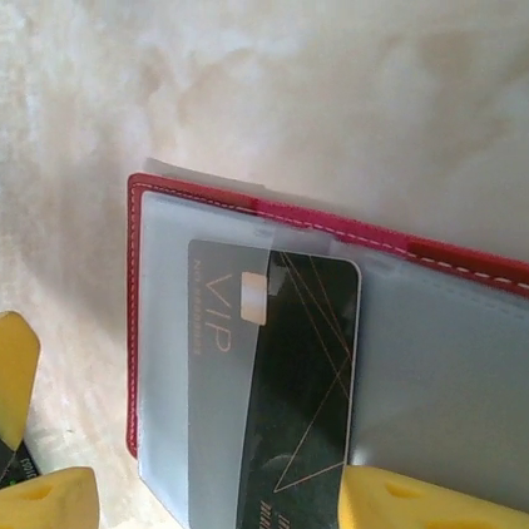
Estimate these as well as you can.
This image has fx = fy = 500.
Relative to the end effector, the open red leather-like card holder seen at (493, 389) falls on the right.
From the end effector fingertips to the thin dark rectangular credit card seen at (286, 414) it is 27 mm.
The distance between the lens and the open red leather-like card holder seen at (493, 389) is 77 mm.
